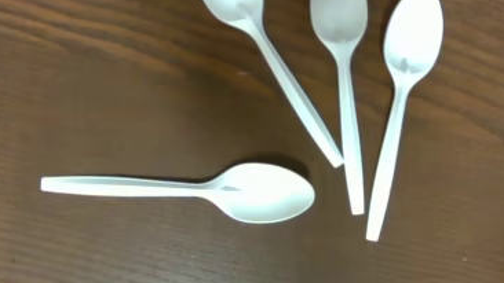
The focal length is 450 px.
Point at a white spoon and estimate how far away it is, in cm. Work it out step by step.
Pixel: (262, 194)
Edges: (59, 193), (314, 193)
Size in pixels = 314 - 59 = 255 px
Actual size ≈ 15.9 cm
Distance from the camera = focal length * actual size / size in pixels = 450 * 15.9 / 255 = 28.1 cm
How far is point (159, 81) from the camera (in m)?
0.285
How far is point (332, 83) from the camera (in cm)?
29.7
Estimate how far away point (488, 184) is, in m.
0.306
